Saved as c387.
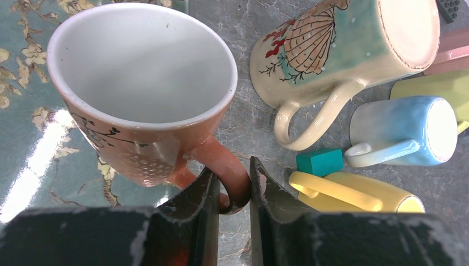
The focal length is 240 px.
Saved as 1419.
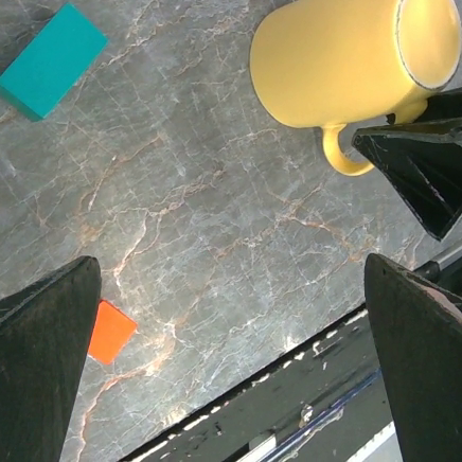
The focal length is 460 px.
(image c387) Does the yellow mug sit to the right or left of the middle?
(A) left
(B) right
(B)
